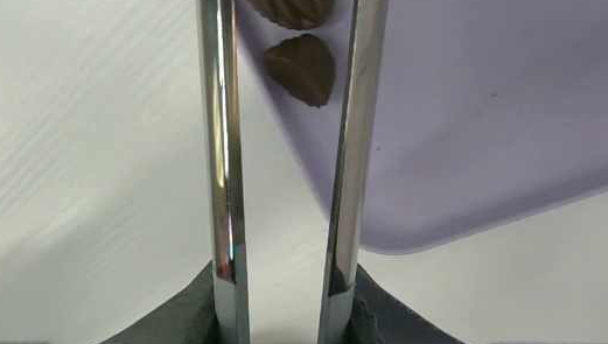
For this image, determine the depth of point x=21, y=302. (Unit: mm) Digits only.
286
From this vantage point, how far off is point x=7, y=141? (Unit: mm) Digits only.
240
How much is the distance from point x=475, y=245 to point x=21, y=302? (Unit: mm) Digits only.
255
